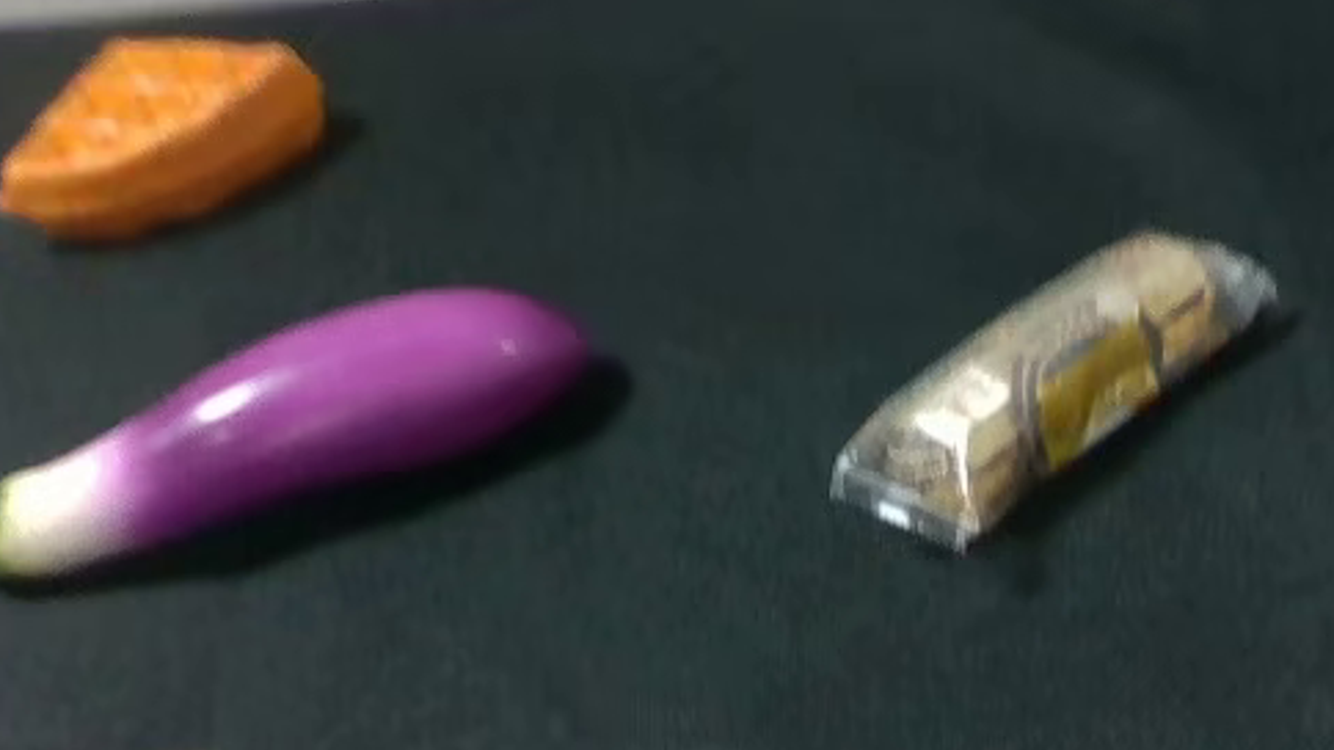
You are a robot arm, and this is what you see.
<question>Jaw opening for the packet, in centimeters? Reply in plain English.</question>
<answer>The physical width of the packet comes out to 4.5 centimeters.</answer>
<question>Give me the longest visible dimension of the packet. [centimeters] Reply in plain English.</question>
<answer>The true length of the packet, not its pixel size, is 12.6 centimeters.</answer>
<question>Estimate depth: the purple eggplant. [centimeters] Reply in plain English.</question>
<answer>The camera's distance to the purple eggplant comes out to 47.8 centimeters.</answer>
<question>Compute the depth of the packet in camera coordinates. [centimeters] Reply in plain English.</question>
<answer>From the lens, the packet is about 46.0 centimeters away.</answer>
